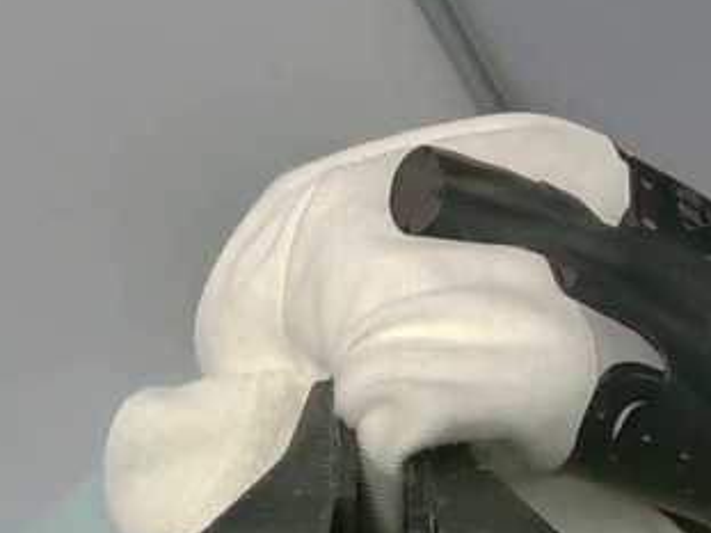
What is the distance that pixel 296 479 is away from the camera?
0.330ft

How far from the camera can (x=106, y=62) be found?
735 millimetres

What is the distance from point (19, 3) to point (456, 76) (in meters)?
0.401

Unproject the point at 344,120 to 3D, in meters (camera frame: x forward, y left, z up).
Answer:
(0.854, 0.010, 0.138)

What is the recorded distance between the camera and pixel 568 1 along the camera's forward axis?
0.608 meters

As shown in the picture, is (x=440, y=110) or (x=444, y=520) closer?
(x=444, y=520)

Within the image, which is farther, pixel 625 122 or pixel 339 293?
pixel 625 122

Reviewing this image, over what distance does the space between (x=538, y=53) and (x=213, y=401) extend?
62.0 centimetres

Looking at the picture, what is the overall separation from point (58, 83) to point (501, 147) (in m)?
0.641

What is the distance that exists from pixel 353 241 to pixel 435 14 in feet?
2.355

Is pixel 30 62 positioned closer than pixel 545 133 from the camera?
No

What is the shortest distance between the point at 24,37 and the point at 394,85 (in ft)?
1.083

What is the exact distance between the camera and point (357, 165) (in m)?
0.151

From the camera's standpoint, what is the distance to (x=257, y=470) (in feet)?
0.453

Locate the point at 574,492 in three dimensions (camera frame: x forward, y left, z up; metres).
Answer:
(0.134, -0.034, -0.035)

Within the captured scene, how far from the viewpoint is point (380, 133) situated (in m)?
0.877

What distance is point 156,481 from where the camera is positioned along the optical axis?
14.7cm

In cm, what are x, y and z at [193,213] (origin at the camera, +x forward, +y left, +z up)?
(83.3, 14.8, 4.8)

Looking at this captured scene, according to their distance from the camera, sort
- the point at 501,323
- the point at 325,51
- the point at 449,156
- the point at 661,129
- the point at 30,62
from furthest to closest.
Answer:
1. the point at 325,51
2. the point at 30,62
3. the point at 661,129
4. the point at 449,156
5. the point at 501,323

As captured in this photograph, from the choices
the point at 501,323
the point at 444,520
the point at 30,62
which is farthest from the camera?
the point at 30,62

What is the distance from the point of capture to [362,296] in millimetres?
132

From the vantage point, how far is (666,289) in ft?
0.487

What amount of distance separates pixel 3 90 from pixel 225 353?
631 mm
